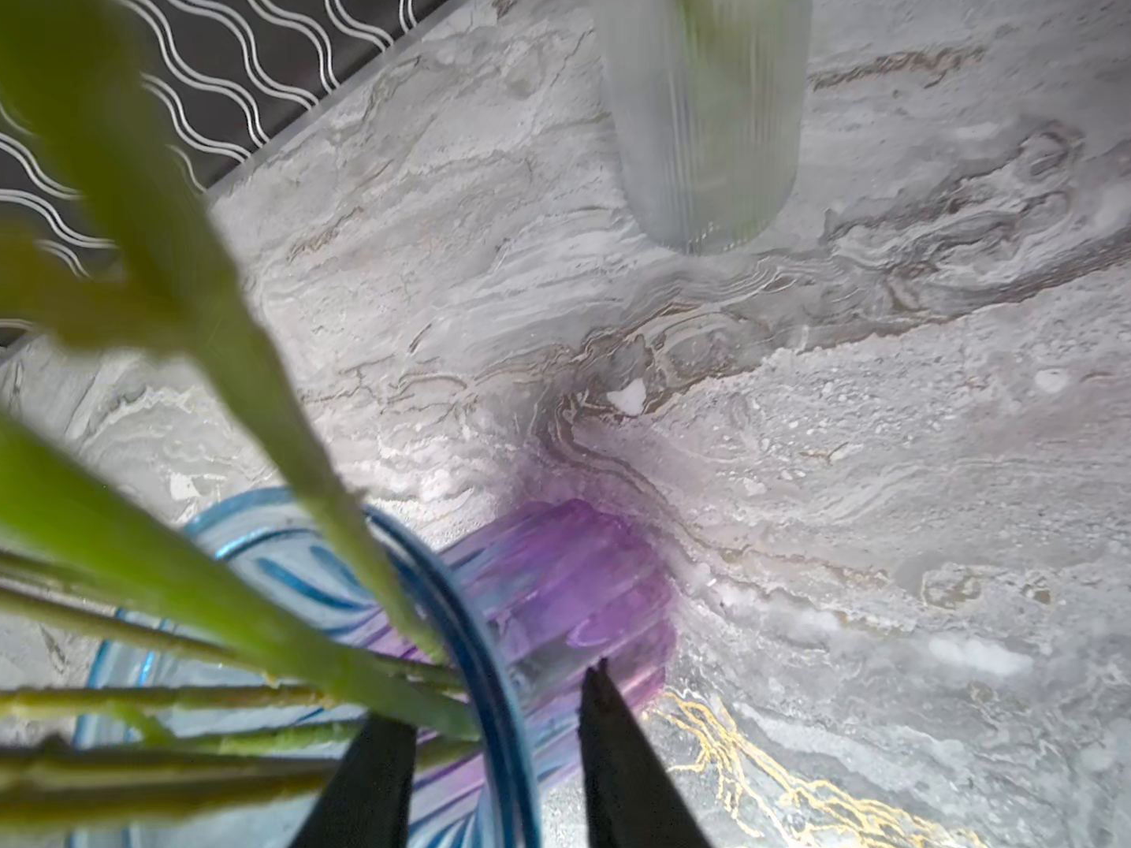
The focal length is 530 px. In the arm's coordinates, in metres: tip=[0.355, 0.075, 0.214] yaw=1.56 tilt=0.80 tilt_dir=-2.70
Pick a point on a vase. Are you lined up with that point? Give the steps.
Vase: pixel (700, 9)
Where the gripper would land if it went straight down: (490, 703)
Error right in the picture ≈ 0.048 m
Error up in the picture ≈ 0.185 m
Picture right, in the arm's axes = (cos(yaw), sin(yaw)) = (cos(1.56), sin(1.56)) = (0.011, 1.000)
Picture up, in the arm's axes = (-sin(yaw), cos(yaw)) = (-1.000, 0.011)
Move = error right × picture right + error up × picture up = 0.048 × (0.011, 1.000) + 0.185 × (-1.000, 0.011) = (-0.184, 0.050) m
Goal = tip + move = (0.355, 0.075) + (-0.184, 0.050) = (0.171, 0.125) m
Length of the move = √((-0.184)² + 0.050²) = 0.191 m
Lined up (within 0.02 m)? 0.191 ≥ 0.02, so no
